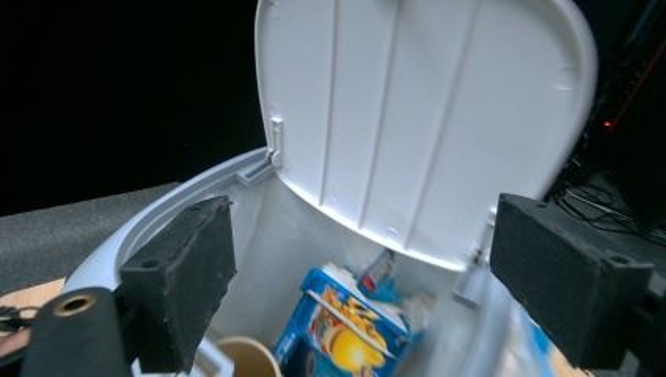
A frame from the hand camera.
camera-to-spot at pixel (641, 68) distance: 1.444 metres
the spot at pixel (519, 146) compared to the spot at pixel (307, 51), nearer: the spot at pixel (519, 146)
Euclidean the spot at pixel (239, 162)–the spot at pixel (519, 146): 0.165 metres
